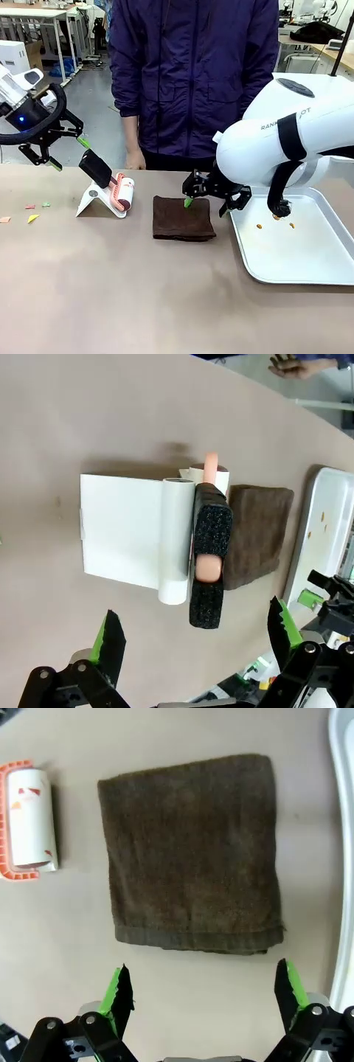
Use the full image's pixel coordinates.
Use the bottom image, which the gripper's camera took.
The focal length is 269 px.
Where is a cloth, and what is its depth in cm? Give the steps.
Pixel: (194, 849)
Opposite edges: (184, 764), (205, 951)
Size in pixels = sqrt((205 - 184)**2 + (951 - 764)**2) = 188 px
Actual size ~ 15.8 cm
Distance from the camera = focal length * actual size / size in pixels = 269 * 15.8 / 188 = 22.6 cm
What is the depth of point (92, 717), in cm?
24.6
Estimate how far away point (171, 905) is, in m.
0.231
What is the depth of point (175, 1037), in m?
0.275
